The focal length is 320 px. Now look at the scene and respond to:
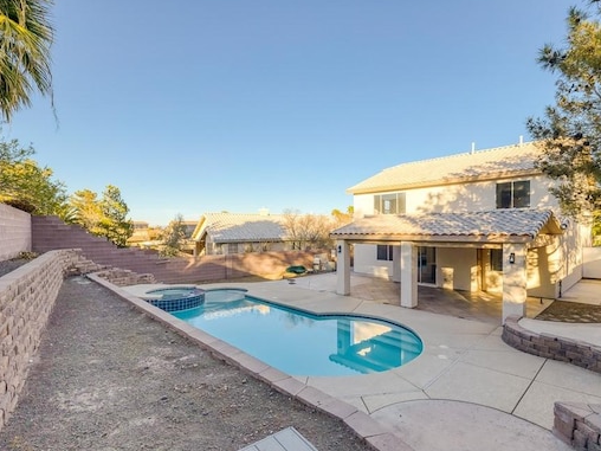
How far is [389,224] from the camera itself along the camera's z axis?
14355mm

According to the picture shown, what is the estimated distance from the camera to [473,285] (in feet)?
49.5

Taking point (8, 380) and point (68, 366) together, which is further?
point (68, 366)

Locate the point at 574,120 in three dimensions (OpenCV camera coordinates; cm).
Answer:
(708, -271, 797)

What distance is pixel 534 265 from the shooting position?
13301 mm

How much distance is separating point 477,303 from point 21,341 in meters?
13.8

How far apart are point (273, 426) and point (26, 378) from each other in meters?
3.98

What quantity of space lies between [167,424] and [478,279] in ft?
49.8

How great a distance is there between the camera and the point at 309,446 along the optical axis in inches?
128

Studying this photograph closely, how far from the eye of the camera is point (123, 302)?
1044 centimetres

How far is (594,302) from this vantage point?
1190 centimetres

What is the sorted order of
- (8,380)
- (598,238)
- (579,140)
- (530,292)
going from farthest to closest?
(598,238)
(530,292)
(579,140)
(8,380)

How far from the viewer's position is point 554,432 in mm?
4395

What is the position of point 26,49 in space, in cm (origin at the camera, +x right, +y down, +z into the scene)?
(-529, -341, 660)

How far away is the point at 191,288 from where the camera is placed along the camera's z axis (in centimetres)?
1737

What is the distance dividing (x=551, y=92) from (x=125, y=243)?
90.1ft

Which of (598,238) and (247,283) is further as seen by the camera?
(598,238)

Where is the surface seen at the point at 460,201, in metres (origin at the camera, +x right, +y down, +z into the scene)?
(8.15, -1.17, 15.87)

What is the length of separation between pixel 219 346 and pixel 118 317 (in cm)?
403

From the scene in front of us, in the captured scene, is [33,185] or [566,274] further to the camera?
[33,185]

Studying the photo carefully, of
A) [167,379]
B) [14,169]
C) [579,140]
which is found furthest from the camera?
[14,169]

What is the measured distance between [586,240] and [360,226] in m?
15.0

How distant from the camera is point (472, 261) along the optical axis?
596 inches
